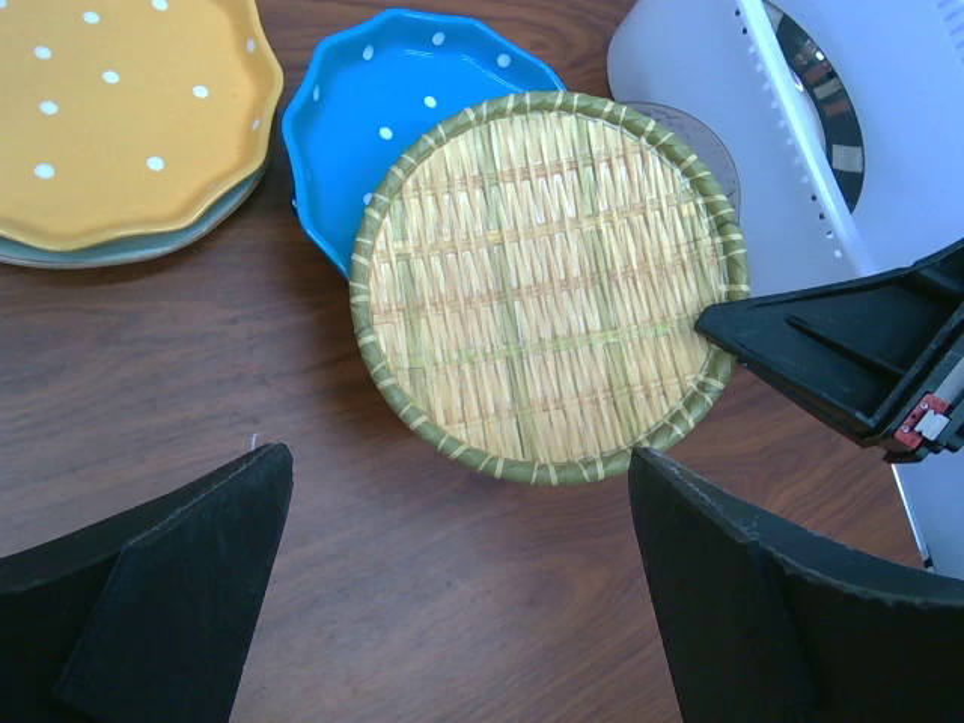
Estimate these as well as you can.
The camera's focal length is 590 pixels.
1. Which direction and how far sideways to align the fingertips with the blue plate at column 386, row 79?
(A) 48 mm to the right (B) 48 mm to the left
(B) 48 mm to the left
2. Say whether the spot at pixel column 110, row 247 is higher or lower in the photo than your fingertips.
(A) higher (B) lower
(A) higher
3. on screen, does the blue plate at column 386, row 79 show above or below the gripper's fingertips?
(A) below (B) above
(B) above
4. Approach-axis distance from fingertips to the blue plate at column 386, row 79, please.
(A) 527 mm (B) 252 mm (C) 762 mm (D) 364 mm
(B) 252 mm
